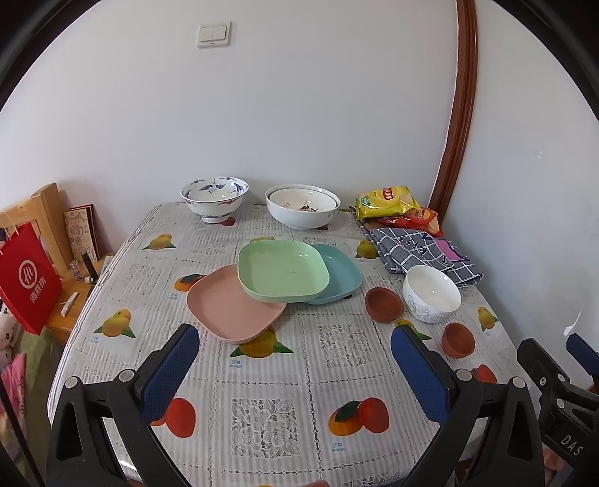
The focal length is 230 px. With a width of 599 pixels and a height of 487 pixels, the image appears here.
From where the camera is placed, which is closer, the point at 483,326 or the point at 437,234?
the point at 483,326

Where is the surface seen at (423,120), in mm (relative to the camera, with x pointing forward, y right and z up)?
(570, 421, 463)

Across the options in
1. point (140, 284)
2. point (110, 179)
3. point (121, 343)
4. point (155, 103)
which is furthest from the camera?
point (110, 179)

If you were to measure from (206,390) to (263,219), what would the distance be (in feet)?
1.47

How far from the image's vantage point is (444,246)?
0.52 meters

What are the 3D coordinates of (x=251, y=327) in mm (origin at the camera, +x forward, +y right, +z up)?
(327, -66, -98)

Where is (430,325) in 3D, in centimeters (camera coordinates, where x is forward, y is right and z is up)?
(36.5, 25.1, -12.1)

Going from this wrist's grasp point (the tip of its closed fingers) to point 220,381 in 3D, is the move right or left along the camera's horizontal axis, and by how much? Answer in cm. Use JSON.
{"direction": "left", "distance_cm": 9.6}

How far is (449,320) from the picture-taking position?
0.37 metres

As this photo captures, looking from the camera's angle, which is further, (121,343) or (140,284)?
(140,284)

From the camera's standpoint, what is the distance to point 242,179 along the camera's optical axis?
64.1 cm

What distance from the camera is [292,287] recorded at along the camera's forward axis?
1.208 feet

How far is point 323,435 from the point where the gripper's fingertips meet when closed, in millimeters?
194

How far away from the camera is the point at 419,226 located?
584 mm

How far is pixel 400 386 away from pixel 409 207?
46.5 cm

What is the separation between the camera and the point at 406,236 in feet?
1.72

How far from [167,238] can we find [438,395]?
0.56 meters

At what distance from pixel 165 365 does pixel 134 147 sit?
0.74 metres

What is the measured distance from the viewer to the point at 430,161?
0.66 m

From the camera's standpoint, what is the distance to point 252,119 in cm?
54.5

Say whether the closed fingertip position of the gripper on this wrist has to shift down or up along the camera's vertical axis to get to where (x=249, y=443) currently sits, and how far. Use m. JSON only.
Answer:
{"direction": "down", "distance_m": 0.173}

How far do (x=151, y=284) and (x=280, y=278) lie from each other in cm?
24.4

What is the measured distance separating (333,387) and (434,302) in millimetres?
260

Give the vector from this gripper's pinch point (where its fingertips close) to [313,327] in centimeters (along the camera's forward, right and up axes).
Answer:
(21.6, 2.7, -6.8)

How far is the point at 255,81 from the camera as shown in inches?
18.87

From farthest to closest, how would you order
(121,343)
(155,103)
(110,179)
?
(110,179) > (155,103) > (121,343)

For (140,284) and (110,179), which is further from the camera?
(110,179)
